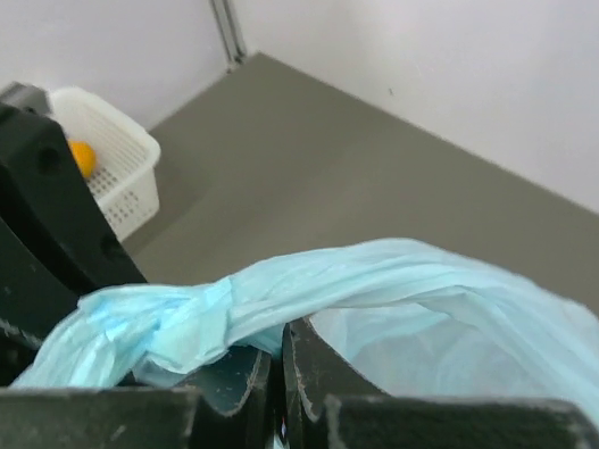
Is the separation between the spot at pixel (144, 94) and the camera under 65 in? yep
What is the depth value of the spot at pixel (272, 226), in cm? Its depth is about 57.7 cm.
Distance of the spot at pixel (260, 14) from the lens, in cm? It's about 73.6 cm away.
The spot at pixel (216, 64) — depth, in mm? Roughly 837 mm.
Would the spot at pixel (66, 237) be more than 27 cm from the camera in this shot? nope
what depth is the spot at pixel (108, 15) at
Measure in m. 0.658 m from the camera.
